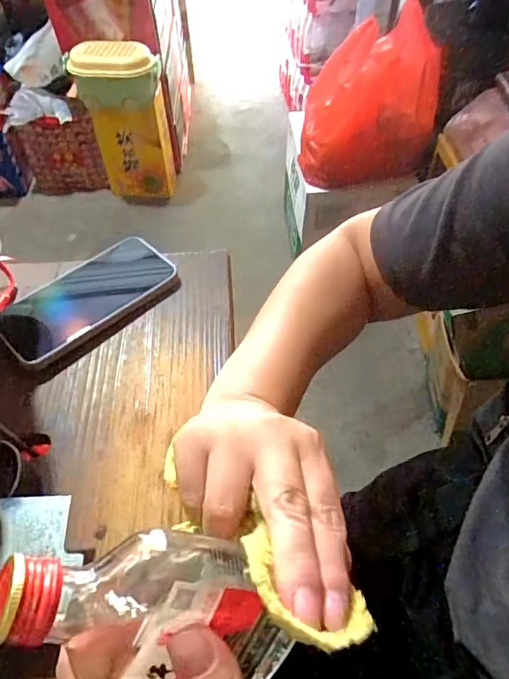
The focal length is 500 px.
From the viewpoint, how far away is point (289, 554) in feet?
0.682

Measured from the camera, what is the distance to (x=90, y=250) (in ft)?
5.130

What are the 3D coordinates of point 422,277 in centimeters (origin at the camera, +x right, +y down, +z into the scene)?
(13.3, -5.0, 39.8)

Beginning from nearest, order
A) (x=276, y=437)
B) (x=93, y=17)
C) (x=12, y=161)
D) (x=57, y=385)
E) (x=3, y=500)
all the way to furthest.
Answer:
(x=276, y=437) < (x=3, y=500) < (x=57, y=385) < (x=93, y=17) < (x=12, y=161)

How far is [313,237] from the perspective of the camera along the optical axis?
1247 millimetres

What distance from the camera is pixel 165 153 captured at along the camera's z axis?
1.670 m

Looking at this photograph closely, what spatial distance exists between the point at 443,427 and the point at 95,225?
3.960ft

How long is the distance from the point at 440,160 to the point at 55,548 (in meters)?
1.126

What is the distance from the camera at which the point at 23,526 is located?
287mm

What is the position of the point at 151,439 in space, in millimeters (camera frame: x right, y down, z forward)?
(-74, 71, 354)

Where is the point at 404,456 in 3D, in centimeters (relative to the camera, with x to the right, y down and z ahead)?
(32.8, 25.7, 109.8)

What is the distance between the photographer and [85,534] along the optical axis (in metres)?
0.314

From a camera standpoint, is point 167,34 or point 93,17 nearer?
point 93,17

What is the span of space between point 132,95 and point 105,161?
0.248 meters

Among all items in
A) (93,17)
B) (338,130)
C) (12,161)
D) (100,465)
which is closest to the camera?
(100,465)

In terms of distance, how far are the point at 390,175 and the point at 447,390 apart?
1.763 ft

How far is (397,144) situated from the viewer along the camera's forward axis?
45.43 inches

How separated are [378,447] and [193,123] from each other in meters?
1.503

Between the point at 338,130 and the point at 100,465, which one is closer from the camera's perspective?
the point at 100,465

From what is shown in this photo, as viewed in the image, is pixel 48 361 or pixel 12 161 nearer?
pixel 48 361

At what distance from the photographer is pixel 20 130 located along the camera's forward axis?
1.573 m

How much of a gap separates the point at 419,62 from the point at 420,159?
21.5 cm

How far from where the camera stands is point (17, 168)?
1.690 metres
